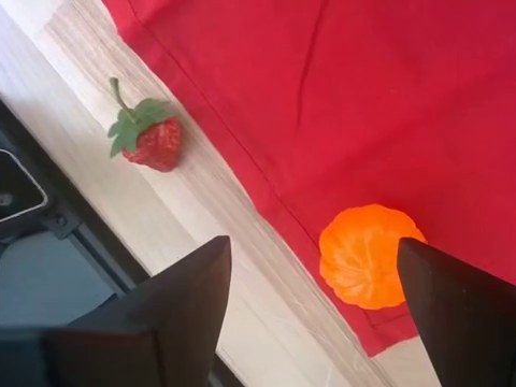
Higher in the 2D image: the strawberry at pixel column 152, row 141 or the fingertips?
the strawberry at pixel column 152, row 141

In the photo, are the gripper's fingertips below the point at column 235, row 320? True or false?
false

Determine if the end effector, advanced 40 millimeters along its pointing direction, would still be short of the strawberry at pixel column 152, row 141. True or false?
true

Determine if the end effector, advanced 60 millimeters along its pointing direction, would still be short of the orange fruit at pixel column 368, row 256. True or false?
false

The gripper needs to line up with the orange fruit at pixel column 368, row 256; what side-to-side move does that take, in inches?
1.0 to the right

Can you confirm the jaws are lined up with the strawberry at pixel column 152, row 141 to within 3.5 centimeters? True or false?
false

